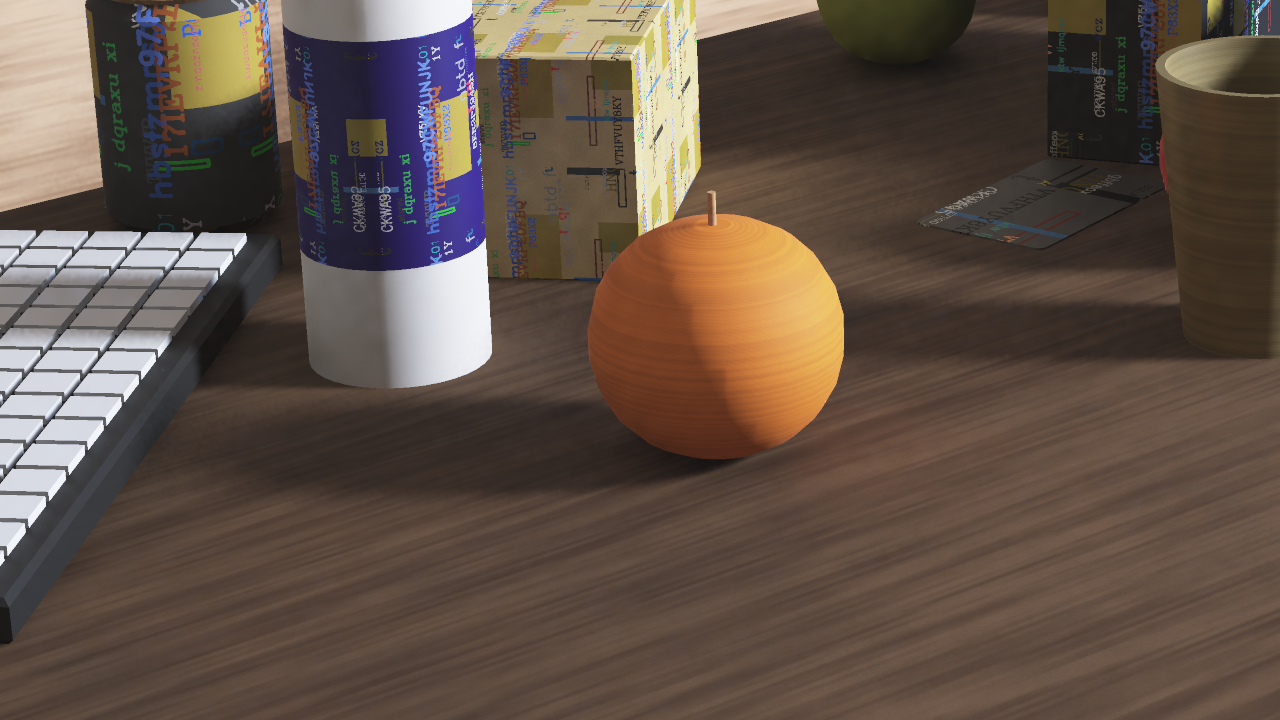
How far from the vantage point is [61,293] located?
3.843 ft

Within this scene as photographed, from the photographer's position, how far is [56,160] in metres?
1.713

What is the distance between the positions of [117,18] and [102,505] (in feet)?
0.860

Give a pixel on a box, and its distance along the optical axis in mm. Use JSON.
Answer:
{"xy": [582, 128], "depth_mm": 1191}

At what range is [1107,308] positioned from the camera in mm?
1168

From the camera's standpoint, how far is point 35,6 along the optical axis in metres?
1.683

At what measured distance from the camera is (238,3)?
124.5cm

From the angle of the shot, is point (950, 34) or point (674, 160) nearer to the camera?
point (674, 160)

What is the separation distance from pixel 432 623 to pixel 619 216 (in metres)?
0.272

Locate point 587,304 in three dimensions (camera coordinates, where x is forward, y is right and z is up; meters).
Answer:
(1.191, -0.018, 0.019)

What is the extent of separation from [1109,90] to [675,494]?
33.9 centimetres

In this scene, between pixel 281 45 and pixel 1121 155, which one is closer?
pixel 1121 155

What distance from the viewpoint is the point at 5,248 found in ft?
3.991

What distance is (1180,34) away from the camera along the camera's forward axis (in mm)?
1282

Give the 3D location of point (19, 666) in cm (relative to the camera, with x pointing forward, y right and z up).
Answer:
(94.7, -16.7, -8.2)

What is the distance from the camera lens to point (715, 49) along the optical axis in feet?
4.823

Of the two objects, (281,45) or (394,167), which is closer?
(394,167)

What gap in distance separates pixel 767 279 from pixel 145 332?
224 millimetres
